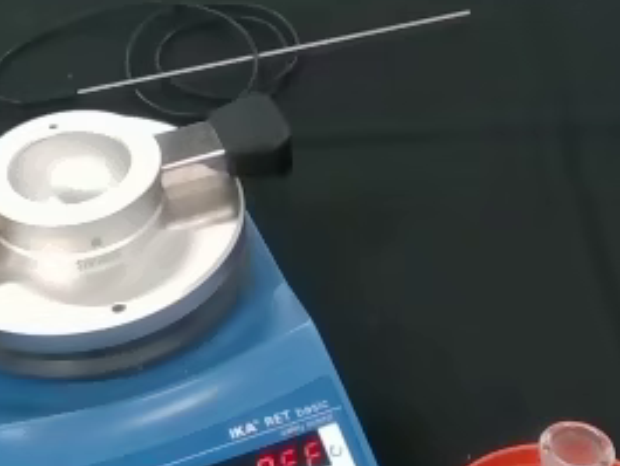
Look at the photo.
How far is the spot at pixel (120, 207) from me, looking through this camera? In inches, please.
22.8 inches
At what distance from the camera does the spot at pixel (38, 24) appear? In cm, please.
89.7 centimetres
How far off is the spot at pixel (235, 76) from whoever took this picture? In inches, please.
33.4 inches
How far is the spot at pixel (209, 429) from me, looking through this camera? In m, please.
0.576 metres
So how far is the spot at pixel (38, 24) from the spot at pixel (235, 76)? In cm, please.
13.9 centimetres
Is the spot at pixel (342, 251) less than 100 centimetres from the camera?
yes
